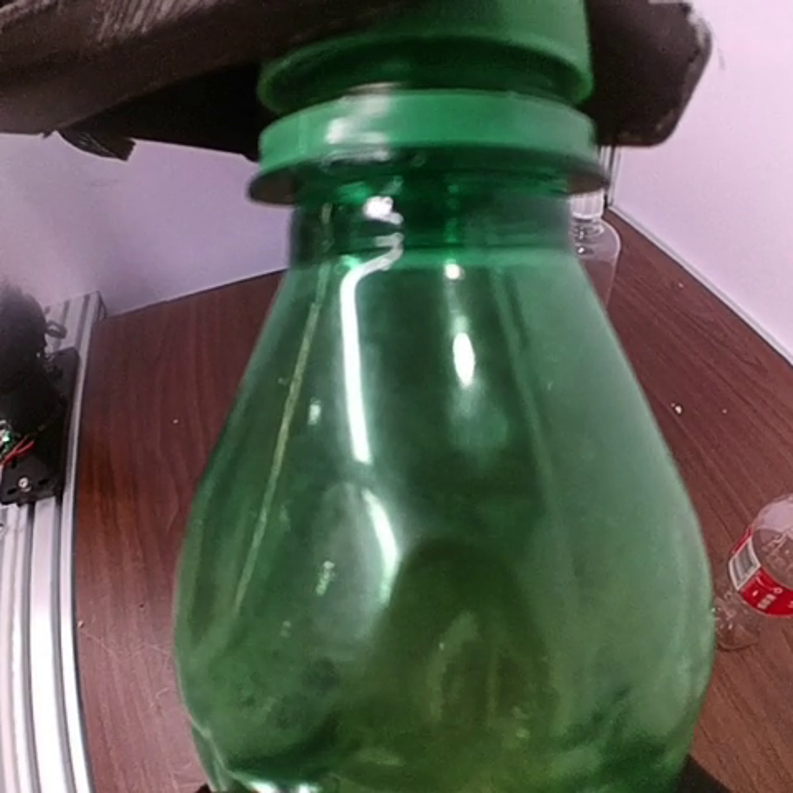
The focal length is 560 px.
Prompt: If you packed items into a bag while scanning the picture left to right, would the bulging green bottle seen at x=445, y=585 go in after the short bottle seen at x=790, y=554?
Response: no

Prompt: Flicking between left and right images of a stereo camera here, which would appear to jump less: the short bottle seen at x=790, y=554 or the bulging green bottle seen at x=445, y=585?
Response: the short bottle

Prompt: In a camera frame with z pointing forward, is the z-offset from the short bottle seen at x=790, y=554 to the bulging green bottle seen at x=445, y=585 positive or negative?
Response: negative

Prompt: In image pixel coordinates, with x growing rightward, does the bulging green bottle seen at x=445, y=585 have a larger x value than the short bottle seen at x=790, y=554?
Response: no

